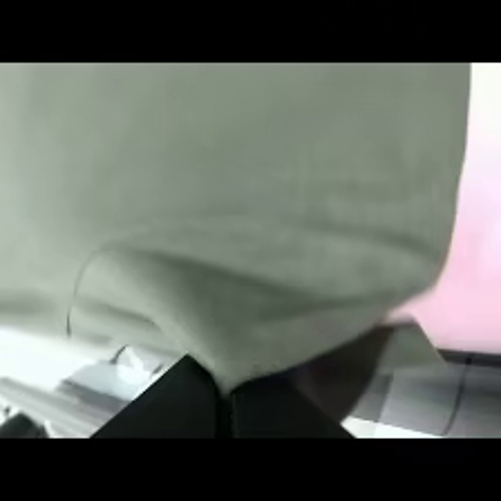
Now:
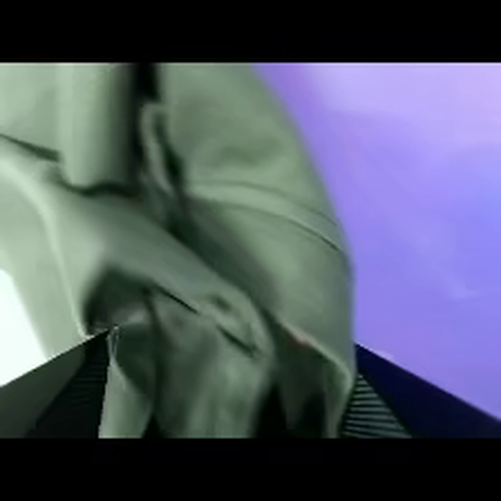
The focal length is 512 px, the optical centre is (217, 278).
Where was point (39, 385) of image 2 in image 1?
on the gripper
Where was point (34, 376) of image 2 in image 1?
on the gripper
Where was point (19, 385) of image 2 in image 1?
on the gripper
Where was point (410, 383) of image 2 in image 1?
on the gripper
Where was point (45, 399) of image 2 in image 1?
on the gripper
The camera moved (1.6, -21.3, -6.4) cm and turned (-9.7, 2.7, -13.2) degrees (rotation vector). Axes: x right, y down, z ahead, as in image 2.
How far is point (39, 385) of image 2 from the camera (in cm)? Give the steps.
In image 1: it moves with the camera, so can't triangulate
Estimated depth: about 14.7 cm
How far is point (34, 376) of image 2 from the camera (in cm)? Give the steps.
In image 1: it moves with the camera, so can't triangulate
Estimated depth: about 15.3 cm
